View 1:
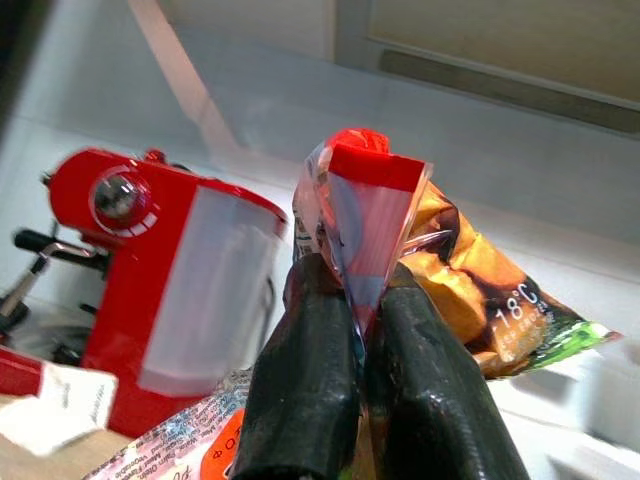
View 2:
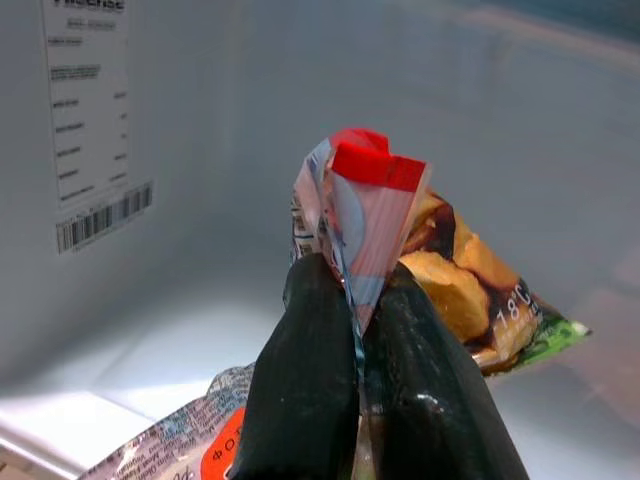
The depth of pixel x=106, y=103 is 18.0 cm.
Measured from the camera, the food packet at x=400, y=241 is 7.4 cm away.
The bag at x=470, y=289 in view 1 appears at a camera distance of 10.7 cm.
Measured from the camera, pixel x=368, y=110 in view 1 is 63.1 cm away.
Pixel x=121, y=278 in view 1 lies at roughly 40.2 cm from the camera.
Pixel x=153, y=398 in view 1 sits 38.2 cm from the camera.
